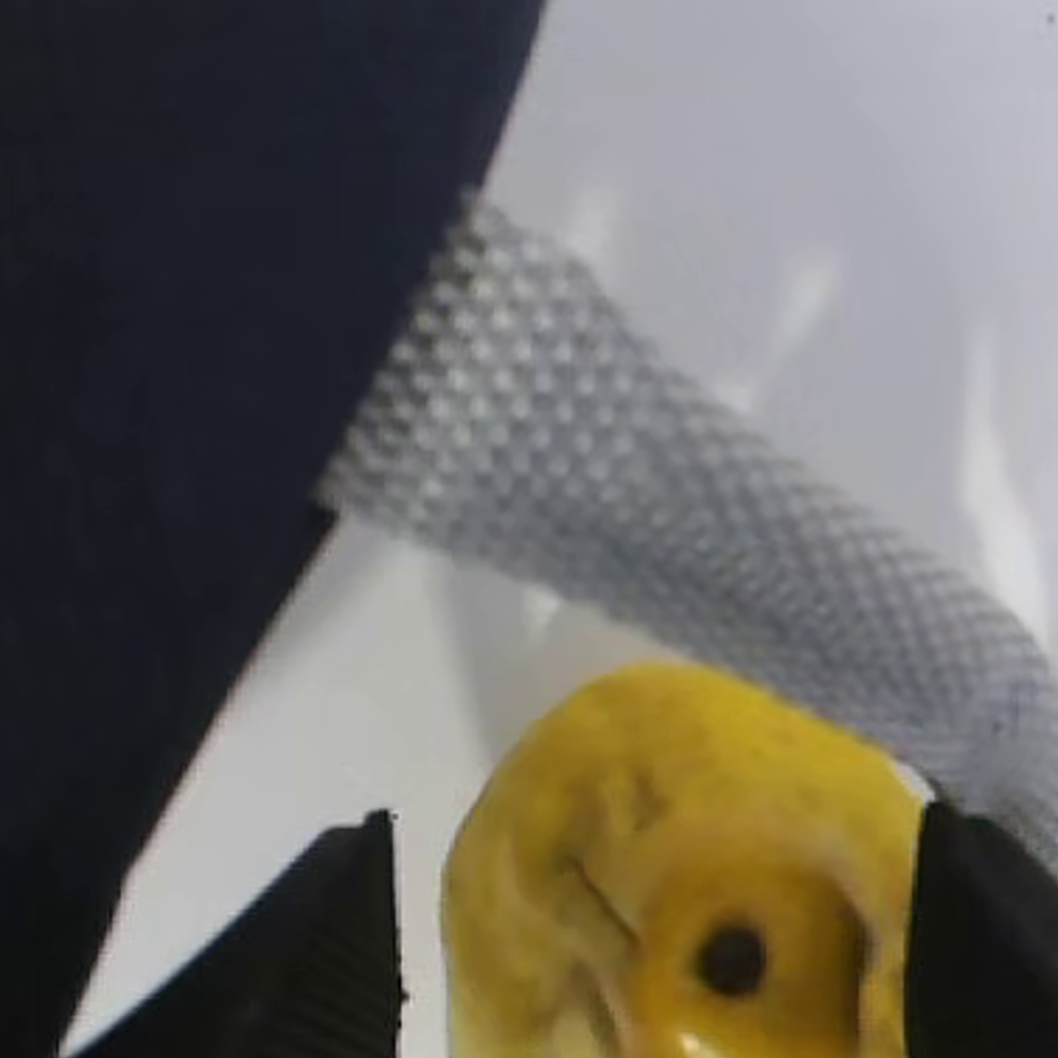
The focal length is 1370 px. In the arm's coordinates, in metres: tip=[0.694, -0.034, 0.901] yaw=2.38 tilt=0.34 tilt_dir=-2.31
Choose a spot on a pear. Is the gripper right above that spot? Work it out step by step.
Pear: at (688, 1020)
Where the gripper would land: (646, 904)
Offset right in the picture ~ 0.003 m
Offset up in the picture ~ -0.009 m
Picture right, in the arm's axes = (cos(yaw), sin(yaw)) = (cos(2.38), sin(2.38)) = (-0.724, 0.690)
Picture up, in the arm's axes = (-sin(yaw), cos(yaw)) = (-0.690, -0.724)
Move = offset right * picture right + offset up * picture up = 0.003 * (-0.724, 0.690) + (-0.009) * (-0.690, -0.724) = (0.004, 0.009) m
Goal = tip + move = (0.694, -0.034) + (0.004, 0.009) = (0.698, -0.025) m
Length of the move = sqrt(0.004**2 + 0.009**2) = 0.010 m
Lined up (within 0.02 m)? 0.010 < 0.02, so yes
